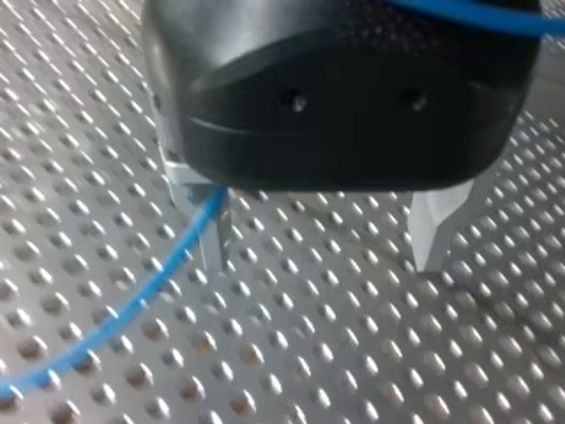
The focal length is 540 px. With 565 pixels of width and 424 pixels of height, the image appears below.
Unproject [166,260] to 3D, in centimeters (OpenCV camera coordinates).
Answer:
(-5.1, 2.2, 23.7)

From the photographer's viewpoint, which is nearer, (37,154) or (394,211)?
(37,154)

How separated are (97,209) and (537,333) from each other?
22.0 cm

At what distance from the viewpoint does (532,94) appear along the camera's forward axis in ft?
1.41

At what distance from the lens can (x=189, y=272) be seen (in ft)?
0.78

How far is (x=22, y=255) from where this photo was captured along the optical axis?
0.734 ft

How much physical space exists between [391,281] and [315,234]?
4.4 cm

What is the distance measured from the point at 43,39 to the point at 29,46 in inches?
0.46

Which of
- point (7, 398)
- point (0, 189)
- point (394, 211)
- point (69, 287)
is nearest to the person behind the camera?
point (7, 398)

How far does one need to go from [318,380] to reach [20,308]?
0.12 m

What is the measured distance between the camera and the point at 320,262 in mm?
260

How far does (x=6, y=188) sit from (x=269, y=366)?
14.3 cm

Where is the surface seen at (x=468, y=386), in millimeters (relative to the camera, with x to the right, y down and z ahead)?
(81, 76, 234)

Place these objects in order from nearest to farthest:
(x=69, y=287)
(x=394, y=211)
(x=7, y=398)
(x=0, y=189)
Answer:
1. (x=7, y=398)
2. (x=69, y=287)
3. (x=0, y=189)
4. (x=394, y=211)

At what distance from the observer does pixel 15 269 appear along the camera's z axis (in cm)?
21.9

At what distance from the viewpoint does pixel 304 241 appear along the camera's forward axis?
0.27 metres

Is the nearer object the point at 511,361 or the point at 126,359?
the point at 126,359

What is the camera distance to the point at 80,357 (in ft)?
0.66

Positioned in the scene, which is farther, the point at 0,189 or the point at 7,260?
the point at 0,189

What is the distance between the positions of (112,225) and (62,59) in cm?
12.7

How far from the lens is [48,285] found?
0.715 ft

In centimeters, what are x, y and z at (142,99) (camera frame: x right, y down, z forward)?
(-8.0, -6.4, 30.7)

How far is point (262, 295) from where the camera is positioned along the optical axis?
23.9 centimetres
